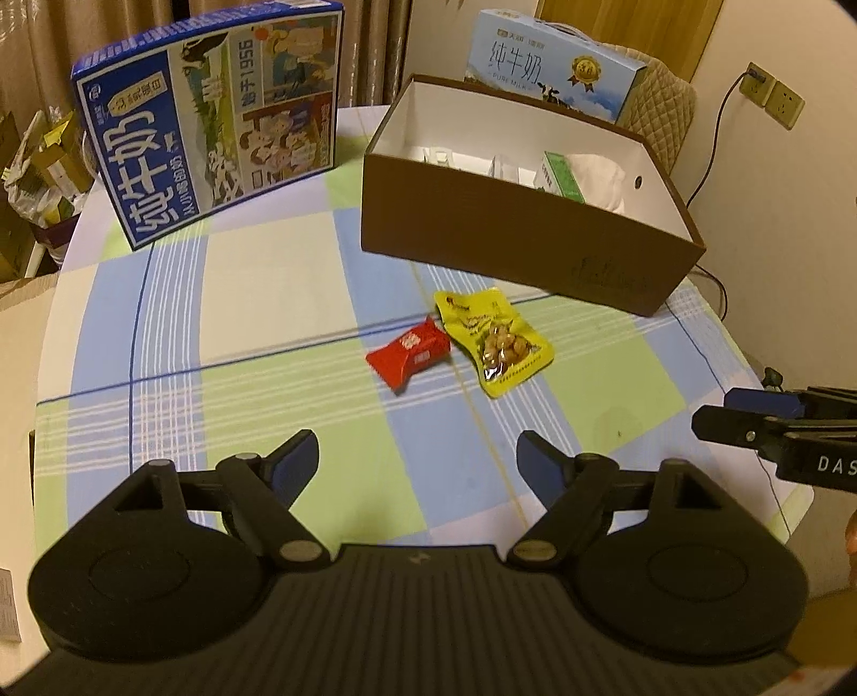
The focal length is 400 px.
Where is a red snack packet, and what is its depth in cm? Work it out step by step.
Position in the image: (423, 344)
Edges: (379, 374), (441, 330)
Span in pixels = sqrt((441 - 379)^2 + (374 - 330)^2) = 76 px
Physical span ≈ 6.3 cm
Depth = focal length * physical span / span in pixels = 400 * 6.3 / 76 = 33.2 cm
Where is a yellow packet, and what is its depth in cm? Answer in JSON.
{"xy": [504, 346], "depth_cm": 34.4}
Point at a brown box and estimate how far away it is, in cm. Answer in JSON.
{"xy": [459, 218], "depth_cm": 35.2}
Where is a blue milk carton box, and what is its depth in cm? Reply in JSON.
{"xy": [522, 54], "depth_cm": 50.2}
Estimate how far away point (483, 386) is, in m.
0.334
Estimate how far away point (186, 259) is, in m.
0.372
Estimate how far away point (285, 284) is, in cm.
37.2
